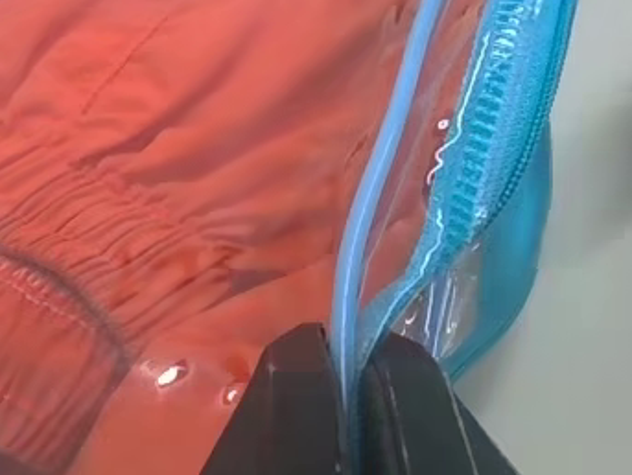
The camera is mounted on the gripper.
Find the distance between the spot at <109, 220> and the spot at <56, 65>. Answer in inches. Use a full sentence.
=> The Euclidean distance from the spot at <109, 220> to the spot at <56, 65> measures 2.0 in.
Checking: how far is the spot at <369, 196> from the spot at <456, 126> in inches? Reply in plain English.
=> Straight-line distance, the spot at <369, 196> to the spot at <456, 126>: 0.7 in.
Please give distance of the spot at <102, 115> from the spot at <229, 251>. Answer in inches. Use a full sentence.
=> Between the spot at <102, 115> and the spot at <229, 251>, the distance is 1.8 in.
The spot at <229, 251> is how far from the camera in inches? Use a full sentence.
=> Relative to the camera, the spot at <229, 251> sits at a depth of 5.5 in.
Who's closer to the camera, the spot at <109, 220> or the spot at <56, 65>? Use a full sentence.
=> Depth-wise, of the spot at <109, 220> and the spot at <56, 65>, the nearer is the spot at <109, 220>.
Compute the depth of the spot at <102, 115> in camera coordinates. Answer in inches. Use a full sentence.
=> The scene depth at the spot at <102, 115> is 6.2 in.
